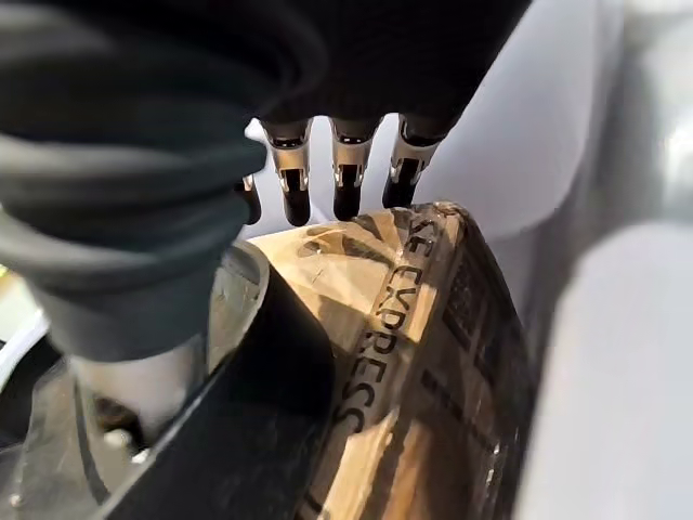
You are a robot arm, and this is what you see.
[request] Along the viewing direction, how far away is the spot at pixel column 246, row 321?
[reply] 8.8 centimetres
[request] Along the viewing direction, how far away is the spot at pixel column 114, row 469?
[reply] 6.8 centimetres
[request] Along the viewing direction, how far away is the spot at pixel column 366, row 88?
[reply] 6.8 centimetres
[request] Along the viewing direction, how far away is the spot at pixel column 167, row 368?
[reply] 6.4 centimetres
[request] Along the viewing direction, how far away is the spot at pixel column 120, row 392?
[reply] 6.4 centimetres
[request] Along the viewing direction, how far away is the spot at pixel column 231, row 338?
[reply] 8.8 centimetres
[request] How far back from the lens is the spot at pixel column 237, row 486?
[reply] 7.9 centimetres
